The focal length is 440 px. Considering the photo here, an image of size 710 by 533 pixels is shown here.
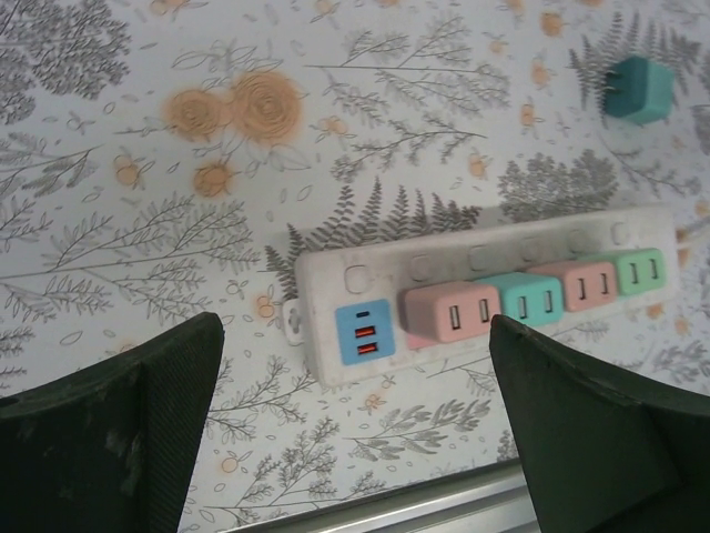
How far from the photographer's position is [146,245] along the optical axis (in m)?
0.24

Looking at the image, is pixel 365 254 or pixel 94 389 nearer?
pixel 94 389

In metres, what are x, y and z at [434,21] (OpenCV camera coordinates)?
(0.059, -0.173, 0.303)

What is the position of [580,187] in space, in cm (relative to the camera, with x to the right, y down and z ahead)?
(18.5, -6.4, 34.7)

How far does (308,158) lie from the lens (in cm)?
27.4

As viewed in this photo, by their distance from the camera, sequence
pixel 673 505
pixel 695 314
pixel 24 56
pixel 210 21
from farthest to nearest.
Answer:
1. pixel 695 314
2. pixel 210 21
3. pixel 24 56
4. pixel 673 505

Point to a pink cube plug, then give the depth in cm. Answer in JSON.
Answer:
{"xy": [449, 313], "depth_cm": 22.1}

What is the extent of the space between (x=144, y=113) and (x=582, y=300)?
271mm

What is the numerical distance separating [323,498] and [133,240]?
0.20m

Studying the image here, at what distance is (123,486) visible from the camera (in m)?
0.09

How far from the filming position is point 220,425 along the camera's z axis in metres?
0.26

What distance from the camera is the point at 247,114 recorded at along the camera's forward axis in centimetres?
26.2

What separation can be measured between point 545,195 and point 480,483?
0.728ft

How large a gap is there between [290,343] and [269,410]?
0.04 meters

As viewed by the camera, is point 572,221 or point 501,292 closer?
point 501,292

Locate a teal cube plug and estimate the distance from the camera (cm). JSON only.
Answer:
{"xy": [527, 300], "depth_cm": 23.5}

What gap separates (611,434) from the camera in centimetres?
7.6

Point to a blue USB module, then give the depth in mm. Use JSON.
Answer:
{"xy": [364, 331], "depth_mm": 255}

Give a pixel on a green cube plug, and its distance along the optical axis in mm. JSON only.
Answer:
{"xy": [641, 270], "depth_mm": 264}

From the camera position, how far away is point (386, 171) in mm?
291

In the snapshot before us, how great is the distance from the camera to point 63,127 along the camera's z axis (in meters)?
0.23
